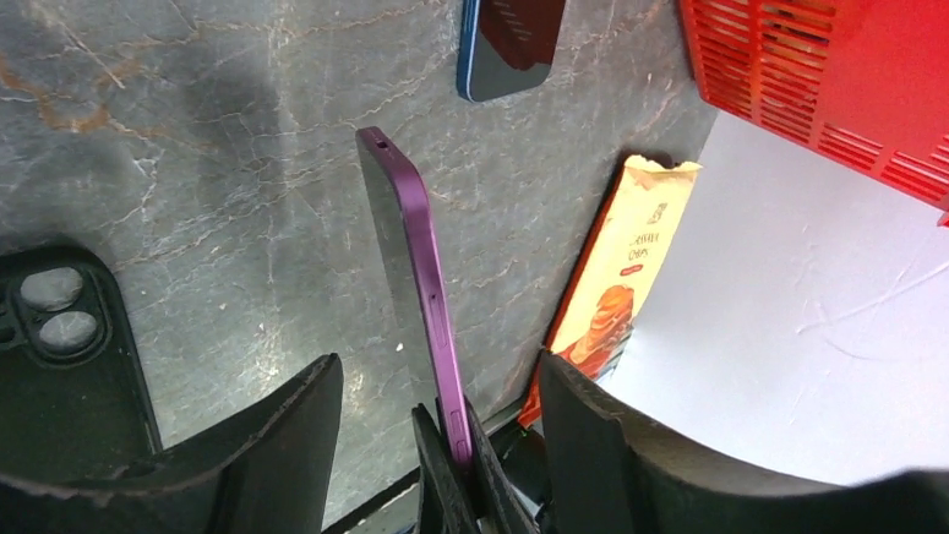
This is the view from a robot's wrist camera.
Between the purple phone near (397, 192) and the black phone case near (36, 410), the one farther from the gripper's fingertips is the black phone case.
In the photo, the blue-edged phone near (512, 27) appears, relative to the black phone case near (36, 410), more to the right.
toward the purple phone near (397, 192), the camera-relative depth direction for the blue-edged phone near (512, 27): closer
Toward the black phone case near (36, 410), the blue-edged phone near (512, 27) must move in the image in this vertical direction: down.
